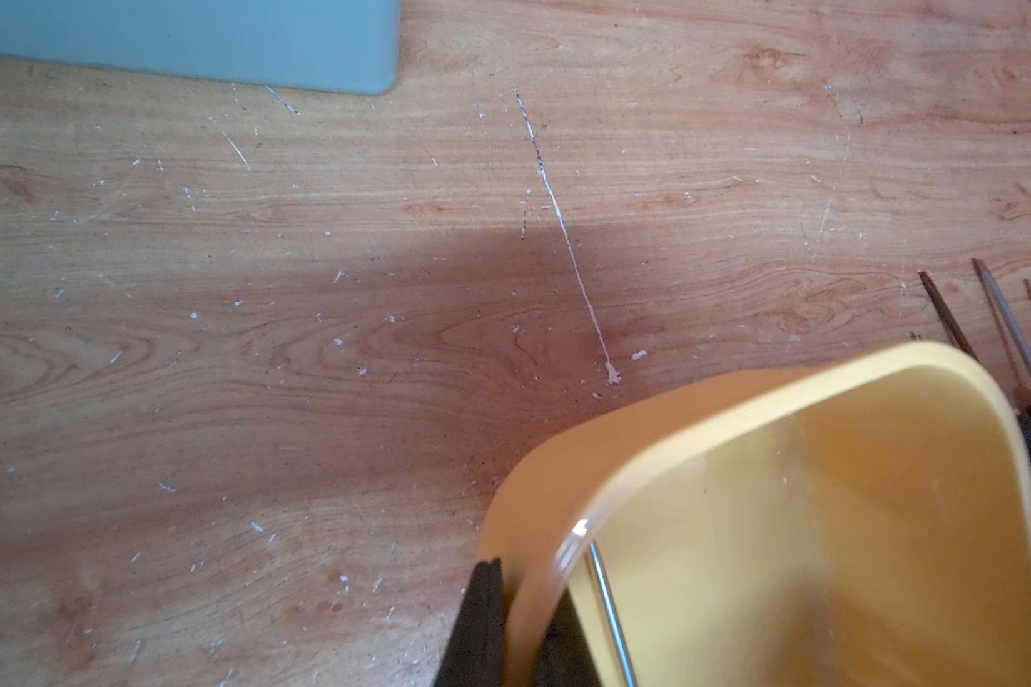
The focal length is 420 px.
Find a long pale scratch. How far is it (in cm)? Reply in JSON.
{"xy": [613, 374], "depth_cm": 22.8}
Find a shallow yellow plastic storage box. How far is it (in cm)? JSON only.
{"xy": [804, 509], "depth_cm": 16.8}
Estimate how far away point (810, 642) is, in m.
0.170
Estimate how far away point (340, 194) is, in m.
0.218
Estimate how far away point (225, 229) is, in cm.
20.2
